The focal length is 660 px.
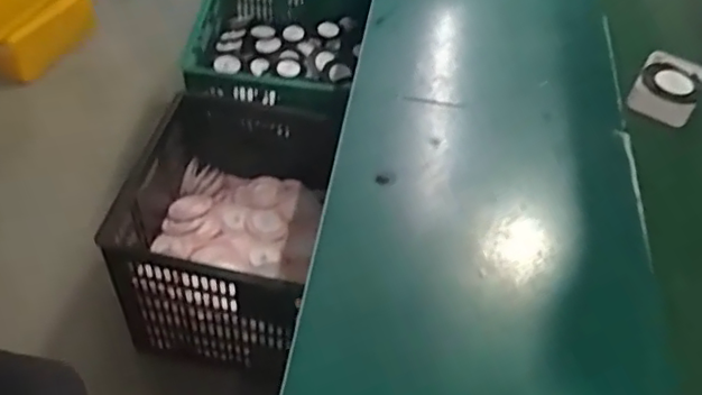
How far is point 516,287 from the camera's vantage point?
0.913 metres

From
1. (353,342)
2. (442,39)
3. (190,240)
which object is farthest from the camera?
(190,240)

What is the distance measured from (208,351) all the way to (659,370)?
967mm

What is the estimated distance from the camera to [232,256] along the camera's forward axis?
146.3cm

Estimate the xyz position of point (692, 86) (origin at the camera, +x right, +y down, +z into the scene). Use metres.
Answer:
(0.563, -0.182, 1.089)

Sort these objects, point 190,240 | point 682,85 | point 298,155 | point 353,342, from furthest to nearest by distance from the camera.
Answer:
1. point 298,155
2. point 190,240
3. point 682,85
4. point 353,342

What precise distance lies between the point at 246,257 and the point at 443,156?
0.639 meters

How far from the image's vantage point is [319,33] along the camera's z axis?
6.369ft

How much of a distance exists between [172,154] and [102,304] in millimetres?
644

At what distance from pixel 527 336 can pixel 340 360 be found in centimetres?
26.0

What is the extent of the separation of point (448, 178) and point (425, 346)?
24.0 centimetres

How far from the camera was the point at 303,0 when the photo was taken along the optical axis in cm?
198.9

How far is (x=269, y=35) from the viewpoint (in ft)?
6.276

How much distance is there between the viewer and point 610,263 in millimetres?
897

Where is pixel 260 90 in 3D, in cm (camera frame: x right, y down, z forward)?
(-22.3, -26.5, 163.3)

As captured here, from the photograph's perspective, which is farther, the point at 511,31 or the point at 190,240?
the point at 190,240

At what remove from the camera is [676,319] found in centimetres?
90.4

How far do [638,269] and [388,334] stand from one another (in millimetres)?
346

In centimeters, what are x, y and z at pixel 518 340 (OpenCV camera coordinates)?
(23.0, 19.6, 90.5)

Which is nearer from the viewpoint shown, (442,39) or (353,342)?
(353,342)

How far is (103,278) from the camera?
200.4 centimetres

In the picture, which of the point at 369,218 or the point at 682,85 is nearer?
the point at 369,218

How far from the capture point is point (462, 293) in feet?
3.005
